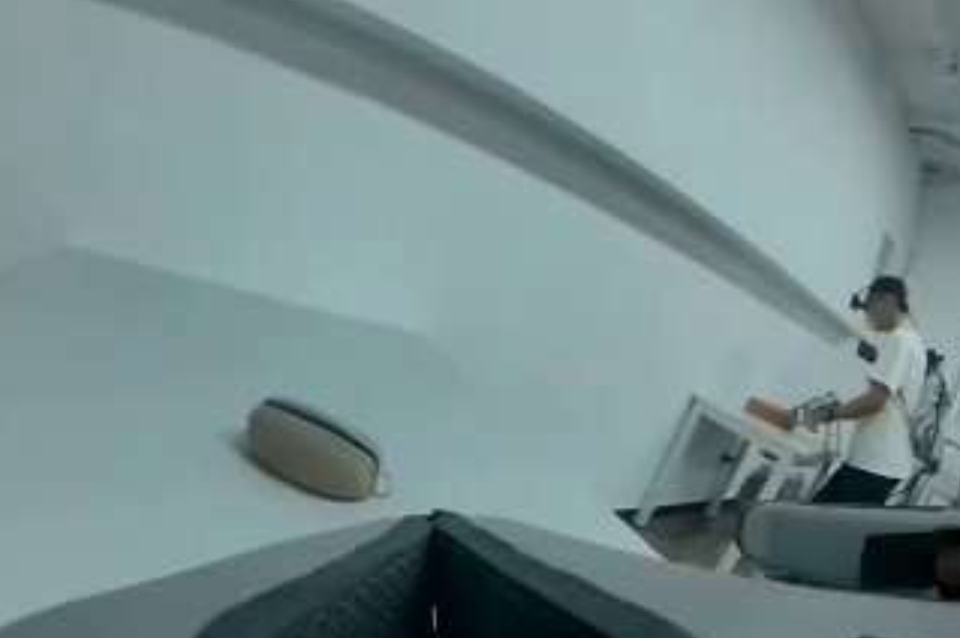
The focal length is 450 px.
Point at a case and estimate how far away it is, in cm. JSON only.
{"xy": [314, 449], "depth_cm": 47.8}
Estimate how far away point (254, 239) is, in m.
1.18
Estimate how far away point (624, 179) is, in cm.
159.1
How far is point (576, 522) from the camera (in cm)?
62.2
